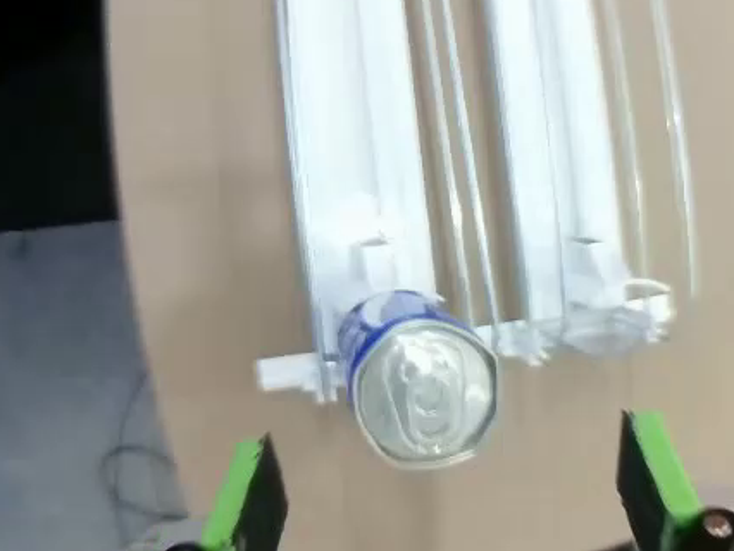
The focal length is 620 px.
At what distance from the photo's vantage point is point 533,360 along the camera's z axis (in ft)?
1.113

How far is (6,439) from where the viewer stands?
1.219m

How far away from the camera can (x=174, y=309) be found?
1.086 feet

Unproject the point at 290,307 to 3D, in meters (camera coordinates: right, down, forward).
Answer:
(-0.042, 0.017, 0.337)

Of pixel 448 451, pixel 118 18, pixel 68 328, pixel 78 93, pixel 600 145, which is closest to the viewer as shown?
pixel 448 451

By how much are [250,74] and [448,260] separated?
5.90 inches

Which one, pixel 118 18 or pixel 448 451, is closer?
pixel 448 451

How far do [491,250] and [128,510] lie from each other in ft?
4.006

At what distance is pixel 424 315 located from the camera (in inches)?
8.07

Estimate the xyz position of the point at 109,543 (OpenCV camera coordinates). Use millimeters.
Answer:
(-602, 607, 1261)

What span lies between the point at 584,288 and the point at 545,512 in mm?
154

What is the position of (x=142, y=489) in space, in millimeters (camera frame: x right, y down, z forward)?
(-501, 466, 1258)

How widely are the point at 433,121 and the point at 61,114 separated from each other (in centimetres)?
64.7

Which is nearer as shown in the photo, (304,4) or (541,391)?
(304,4)

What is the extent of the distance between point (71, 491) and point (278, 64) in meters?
1.259

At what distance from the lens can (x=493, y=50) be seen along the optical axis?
1.091 feet

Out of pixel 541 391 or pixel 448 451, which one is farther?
pixel 541 391

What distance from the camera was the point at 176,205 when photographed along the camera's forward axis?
32.6 centimetres

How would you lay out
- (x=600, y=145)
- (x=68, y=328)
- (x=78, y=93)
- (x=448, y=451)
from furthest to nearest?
(x=68, y=328) → (x=78, y=93) → (x=600, y=145) → (x=448, y=451)

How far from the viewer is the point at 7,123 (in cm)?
75.9

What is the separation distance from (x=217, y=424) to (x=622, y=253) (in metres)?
0.259

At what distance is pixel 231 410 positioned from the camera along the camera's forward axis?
0.339m

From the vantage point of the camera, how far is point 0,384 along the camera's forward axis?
1209 millimetres
